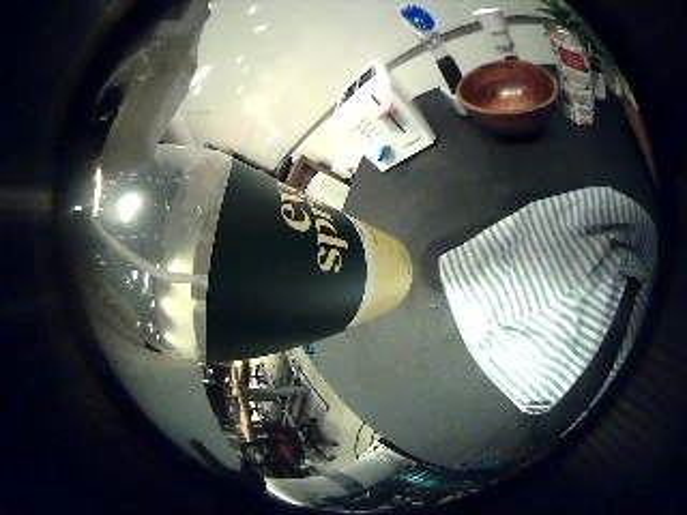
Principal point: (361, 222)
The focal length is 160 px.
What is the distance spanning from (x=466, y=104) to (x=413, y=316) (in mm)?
348

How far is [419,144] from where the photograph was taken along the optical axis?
336 mm

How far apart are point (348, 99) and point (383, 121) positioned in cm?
9.1

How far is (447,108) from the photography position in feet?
1.13

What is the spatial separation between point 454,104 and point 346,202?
0.39m

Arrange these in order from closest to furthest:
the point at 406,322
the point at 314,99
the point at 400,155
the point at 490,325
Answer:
the point at 490,325 → the point at 406,322 → the point at 400,155 → the point at 314,99

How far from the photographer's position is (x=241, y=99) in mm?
675

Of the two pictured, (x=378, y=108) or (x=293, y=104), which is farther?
(x=293, y=104)

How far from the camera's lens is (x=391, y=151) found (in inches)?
14.15

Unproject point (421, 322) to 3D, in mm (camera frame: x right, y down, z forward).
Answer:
(88, 162, 214)

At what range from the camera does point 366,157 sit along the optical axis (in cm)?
52.4

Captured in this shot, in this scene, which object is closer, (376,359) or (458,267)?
(458,267)

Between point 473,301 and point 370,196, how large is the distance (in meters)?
0.34

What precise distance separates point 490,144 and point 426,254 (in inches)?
9.33

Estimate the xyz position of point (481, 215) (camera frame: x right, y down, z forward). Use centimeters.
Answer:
(17.9, -0.4, 21.3)

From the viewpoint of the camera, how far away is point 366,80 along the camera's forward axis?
32.4 centimetres

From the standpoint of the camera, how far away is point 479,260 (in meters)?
0.17

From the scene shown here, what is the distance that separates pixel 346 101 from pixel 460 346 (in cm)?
47.2

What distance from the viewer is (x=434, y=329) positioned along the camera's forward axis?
0.643ft

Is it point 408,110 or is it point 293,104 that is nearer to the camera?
point 408,110

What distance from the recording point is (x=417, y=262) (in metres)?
0.26

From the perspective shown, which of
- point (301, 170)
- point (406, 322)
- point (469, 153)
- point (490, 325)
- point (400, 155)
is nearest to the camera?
point (490, 325)

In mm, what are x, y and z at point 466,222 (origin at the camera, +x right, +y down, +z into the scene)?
(161, 6, 228)
